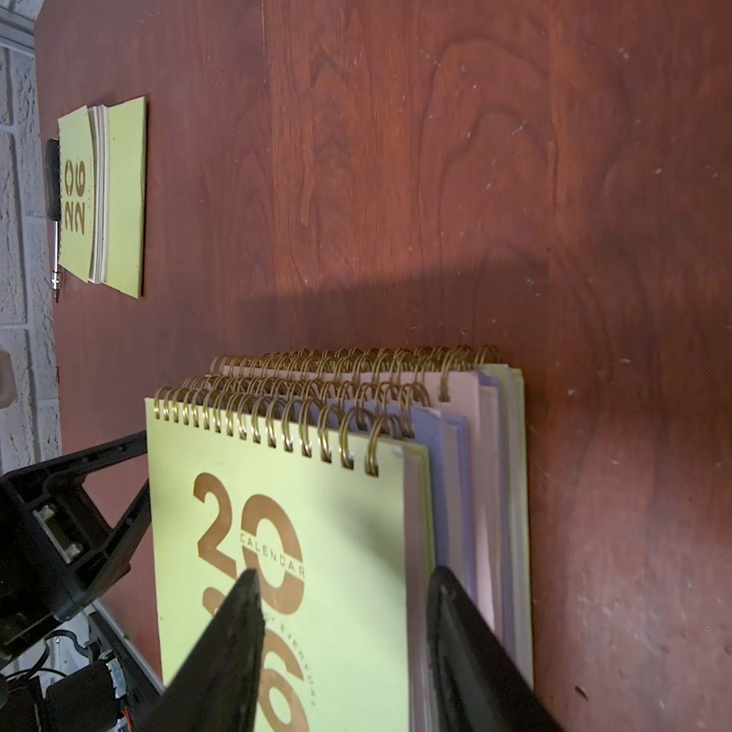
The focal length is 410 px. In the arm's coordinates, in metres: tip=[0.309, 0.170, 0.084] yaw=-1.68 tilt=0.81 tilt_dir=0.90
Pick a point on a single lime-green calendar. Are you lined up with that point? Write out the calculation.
Single lime-green calendar: at (104, 191)
Spot straight below the gripper: (383, 571)
Gap right in the image ≈ -0.374 m
Gap up in the image ≈ 0.175 m
Image right, in the arm's axes = (cos(yaw), sin(yaw)) = (cos(-1.68), sin(-1.68)) = (-0.109, -0.994)
Image up, in the arm's axes = (-sin(yaw), cos(yaw)) = (0.994, -0.109)
Move = gap right * image right + gap up * image up = -0.374 * (-0.109, -0.994) + 0.175 * (0.994, -0.109) = (0.215, 0.353) m
Target = tip + move = (0.309, 0.170) + (0.215, 0.353) = (0.524, 0.523) m
Distance to move = sqrt(0.215^2 + 0.353^2) = 0.413 m
Lined up (within 0.02 m)? 0.413 >= 0.02, so no
